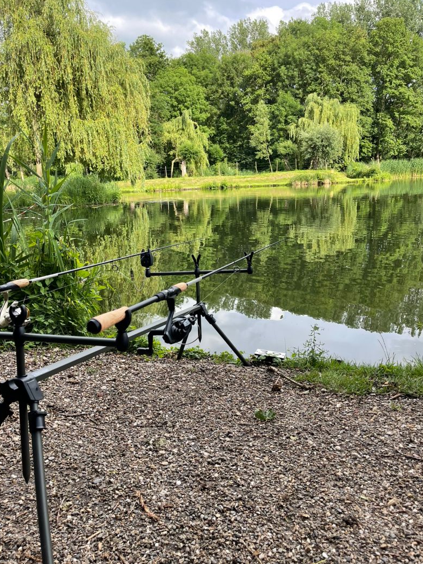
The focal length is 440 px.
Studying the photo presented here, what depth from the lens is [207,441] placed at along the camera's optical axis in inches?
113

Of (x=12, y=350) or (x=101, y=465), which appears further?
(x=12, y=350)

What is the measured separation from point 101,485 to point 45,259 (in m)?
3.05

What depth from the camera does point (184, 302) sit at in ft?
24.0

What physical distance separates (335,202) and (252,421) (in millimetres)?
20358

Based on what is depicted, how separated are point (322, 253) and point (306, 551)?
9326mm

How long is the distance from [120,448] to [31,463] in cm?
53

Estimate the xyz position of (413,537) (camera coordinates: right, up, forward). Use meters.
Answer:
(0.92, -1.17, 2.00)

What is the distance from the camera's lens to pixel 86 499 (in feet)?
7.59

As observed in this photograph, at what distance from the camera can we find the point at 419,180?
129 feet

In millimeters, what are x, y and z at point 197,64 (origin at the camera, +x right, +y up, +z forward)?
(-1881, 30389, 60706)

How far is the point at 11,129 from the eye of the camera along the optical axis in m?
16.4

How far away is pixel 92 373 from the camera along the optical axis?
3.92m

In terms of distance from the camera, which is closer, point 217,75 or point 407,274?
point 407,274

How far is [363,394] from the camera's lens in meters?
3.55

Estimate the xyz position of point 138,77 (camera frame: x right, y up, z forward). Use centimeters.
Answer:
(-312, 875, 1864)

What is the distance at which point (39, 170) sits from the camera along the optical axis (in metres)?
20.0

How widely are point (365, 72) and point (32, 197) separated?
181 ft

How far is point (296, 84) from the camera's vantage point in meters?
54.2

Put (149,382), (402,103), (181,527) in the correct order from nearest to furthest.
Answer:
(181,527), (149,382), (402,103)

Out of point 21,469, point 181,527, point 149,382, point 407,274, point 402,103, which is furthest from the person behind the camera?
point 402,103

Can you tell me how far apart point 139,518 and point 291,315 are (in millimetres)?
4617

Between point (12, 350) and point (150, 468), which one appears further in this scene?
point (12, 350)
